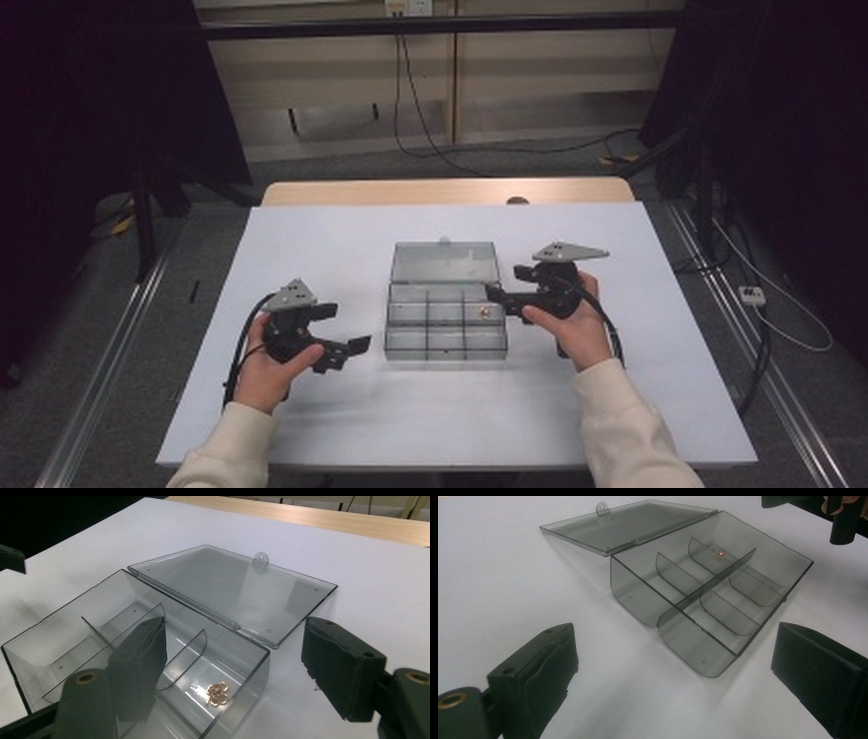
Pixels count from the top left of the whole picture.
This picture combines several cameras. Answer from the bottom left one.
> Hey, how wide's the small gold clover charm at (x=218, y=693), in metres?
0.015 metres
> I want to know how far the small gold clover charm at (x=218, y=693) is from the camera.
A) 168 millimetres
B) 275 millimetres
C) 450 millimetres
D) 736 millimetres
A
